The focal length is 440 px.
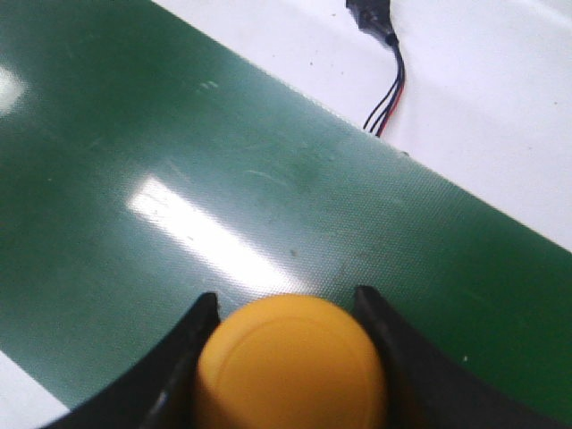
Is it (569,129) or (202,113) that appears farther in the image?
(569,129)

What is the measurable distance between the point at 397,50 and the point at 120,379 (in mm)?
236

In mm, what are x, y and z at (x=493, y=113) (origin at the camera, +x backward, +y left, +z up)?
(-250, -118, 51)

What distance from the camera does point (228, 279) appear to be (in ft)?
0.533

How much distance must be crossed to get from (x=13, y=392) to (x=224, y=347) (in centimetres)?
19.7

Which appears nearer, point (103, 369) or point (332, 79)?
point (103, 369)

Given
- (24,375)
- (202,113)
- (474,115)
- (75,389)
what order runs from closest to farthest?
1. (75,389)
2. (202,113)
3. (24,375)
4. (474,115)

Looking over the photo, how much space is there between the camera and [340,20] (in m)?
0.268

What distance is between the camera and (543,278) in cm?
15.7

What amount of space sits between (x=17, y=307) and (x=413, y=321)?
0.472 feet

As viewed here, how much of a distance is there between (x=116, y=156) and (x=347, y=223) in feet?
0.310

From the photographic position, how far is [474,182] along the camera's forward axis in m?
0.241

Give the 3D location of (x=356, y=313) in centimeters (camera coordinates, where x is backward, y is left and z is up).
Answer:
(-10.7, -1.8, -2.6)

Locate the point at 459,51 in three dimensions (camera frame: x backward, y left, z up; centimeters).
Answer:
(-25.9, -10.3, 8.9)

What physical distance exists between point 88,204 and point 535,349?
0.170 meters

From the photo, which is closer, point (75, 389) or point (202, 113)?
point (75, 389)

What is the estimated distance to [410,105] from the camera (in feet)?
0.829

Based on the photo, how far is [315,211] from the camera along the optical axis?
6.57 inches

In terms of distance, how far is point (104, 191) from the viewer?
0.566ft

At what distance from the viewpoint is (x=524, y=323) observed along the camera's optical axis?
154 millimetres

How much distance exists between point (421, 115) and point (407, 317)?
0.444 ft

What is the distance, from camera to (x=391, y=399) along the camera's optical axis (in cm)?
8.3

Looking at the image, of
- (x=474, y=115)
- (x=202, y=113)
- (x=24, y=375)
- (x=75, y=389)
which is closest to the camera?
(x=75, y=389)
